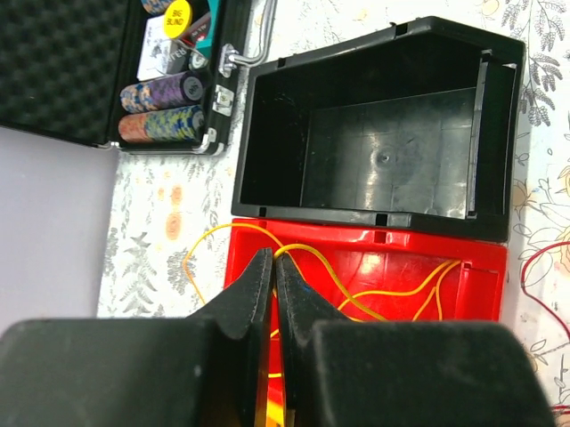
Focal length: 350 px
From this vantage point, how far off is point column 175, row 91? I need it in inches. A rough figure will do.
16 in or so.
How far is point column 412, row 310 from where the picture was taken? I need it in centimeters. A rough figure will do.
About 25 cm.
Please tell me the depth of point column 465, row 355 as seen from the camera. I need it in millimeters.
32 mm.
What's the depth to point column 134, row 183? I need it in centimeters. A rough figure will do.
53 cm or so.
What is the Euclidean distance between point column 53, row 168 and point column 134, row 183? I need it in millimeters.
They're about 116 mm apart.
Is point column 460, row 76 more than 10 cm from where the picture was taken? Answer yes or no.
Yes
